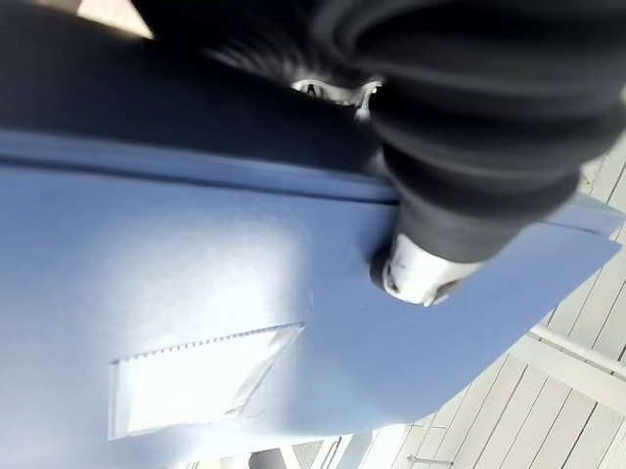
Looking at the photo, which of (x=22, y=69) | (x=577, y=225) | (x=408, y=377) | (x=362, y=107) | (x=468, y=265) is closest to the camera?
(x=22, y=69)

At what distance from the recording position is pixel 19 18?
0.061m

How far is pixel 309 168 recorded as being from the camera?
0.207 feet

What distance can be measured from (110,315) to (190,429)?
0.086 m

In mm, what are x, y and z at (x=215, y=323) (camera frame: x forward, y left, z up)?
(85, 30, -23)

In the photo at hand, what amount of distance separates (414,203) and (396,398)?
161mm

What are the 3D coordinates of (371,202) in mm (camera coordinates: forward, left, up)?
(73, -12, 10)

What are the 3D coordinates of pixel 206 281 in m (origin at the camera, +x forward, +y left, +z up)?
(0.073, 0.028, -0.010)

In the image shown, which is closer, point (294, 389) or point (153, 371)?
point (153, 371)

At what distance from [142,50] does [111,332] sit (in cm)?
7.0

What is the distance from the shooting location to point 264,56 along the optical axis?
7.4 cm

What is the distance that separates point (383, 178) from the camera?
0.236 ft

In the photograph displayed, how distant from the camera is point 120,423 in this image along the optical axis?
0.352 feet

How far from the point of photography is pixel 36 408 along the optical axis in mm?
87

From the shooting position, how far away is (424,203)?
0.062 meters

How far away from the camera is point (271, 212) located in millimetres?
65

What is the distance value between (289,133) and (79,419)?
0.116 m

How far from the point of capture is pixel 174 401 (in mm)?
107

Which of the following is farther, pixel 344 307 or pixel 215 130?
pixel 344 307

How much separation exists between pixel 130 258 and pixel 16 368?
49 millimetres

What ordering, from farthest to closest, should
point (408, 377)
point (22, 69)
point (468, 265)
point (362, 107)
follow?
1. point (408, 377)
2. point (362, 107)
3. point (468, 265)
4. point (22, 69)

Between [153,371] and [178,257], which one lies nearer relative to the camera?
[178,257]

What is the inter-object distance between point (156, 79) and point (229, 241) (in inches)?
1.53
